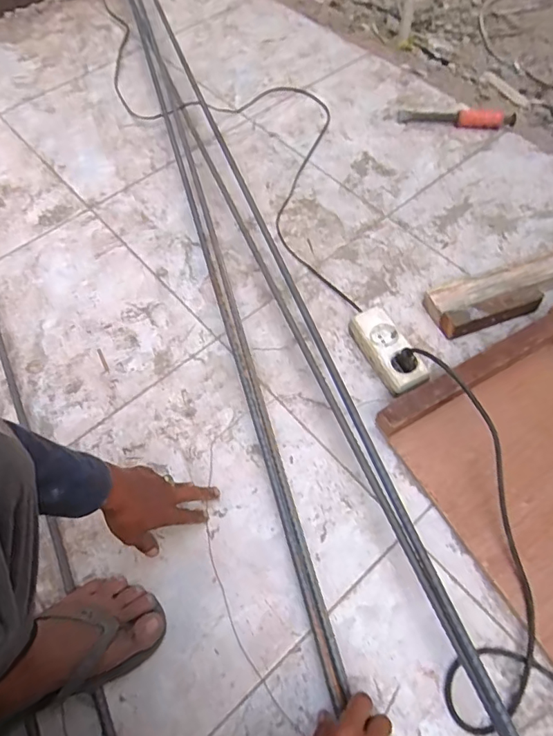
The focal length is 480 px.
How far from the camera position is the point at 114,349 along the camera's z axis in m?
0.770

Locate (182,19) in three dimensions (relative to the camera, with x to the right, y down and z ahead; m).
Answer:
(-0.244, -0.908, 1.249)

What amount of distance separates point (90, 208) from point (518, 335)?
0.796m

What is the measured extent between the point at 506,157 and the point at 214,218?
1.982 ft

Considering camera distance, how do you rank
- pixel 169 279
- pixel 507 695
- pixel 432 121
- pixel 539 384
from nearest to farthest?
1. pixel 507 695
2. pixel 539 384
3. pixel 169 279
4. pixel 432 121

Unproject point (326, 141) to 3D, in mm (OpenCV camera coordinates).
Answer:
(105, -478, 1009)

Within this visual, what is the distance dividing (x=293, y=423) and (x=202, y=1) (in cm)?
126.3

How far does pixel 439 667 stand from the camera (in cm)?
54.9

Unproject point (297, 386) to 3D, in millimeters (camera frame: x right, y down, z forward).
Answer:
(32, 28, 727)

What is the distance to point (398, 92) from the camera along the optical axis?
1088 mm

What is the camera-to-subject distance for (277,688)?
54.4 centimetres

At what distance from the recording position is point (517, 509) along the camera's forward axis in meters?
0.616

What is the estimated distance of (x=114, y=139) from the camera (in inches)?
40.74

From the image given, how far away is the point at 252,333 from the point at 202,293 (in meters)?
0.123

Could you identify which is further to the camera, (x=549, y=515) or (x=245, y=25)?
(x=245, y=25)

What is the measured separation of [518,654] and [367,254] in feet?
2.045

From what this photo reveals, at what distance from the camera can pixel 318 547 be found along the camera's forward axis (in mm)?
617

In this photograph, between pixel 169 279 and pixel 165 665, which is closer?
pixel 165 665

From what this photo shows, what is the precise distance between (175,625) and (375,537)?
0.268 metres

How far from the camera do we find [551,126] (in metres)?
1.058

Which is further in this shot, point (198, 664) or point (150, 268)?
point (150, 268)

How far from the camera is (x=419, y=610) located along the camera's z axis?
1.884 feet

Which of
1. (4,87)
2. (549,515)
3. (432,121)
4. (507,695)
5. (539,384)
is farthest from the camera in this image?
(4,87)
